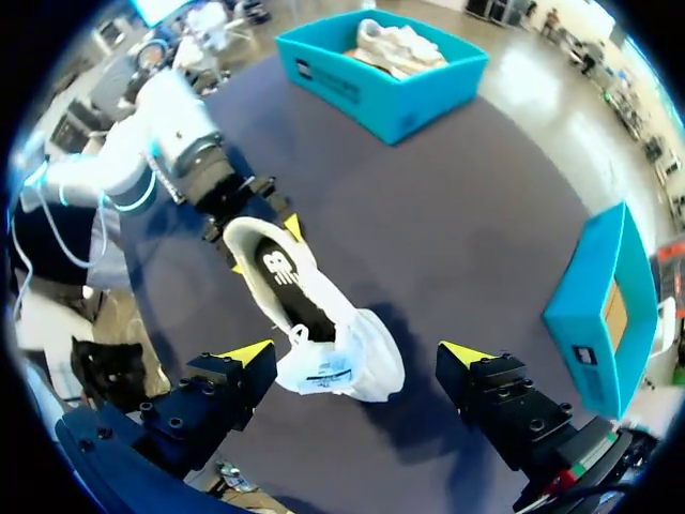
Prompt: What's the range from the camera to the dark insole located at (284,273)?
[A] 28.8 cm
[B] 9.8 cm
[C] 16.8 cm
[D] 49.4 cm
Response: A

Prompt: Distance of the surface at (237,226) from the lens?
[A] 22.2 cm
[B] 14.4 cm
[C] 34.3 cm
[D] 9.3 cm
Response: A

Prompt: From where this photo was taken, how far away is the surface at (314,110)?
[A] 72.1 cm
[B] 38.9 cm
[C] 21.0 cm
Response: B

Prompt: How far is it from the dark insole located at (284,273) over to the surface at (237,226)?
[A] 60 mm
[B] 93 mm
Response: B

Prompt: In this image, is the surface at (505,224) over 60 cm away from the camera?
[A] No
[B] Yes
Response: A

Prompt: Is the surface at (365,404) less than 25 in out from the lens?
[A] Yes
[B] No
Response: A

